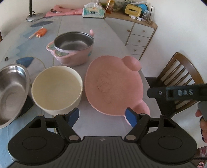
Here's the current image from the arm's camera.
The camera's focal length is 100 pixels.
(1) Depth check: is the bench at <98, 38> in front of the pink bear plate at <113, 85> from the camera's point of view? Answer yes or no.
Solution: no
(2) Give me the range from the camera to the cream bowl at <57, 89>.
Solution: 21.9 centimeters
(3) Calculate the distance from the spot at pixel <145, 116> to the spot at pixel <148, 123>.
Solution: 1.0 centimeters
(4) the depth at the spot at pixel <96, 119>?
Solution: 21.4 centimeters
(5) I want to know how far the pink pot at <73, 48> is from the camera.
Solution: 29.5 centimeters
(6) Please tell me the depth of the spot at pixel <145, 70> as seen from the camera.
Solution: 114.5 centimeters
